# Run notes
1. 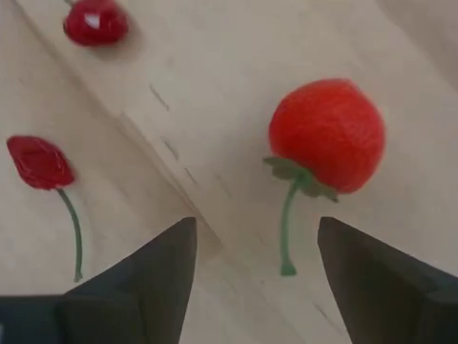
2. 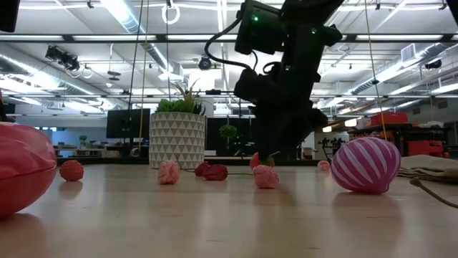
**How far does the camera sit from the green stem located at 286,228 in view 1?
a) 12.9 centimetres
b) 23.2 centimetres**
a

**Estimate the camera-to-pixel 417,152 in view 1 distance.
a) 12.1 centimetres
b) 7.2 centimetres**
a

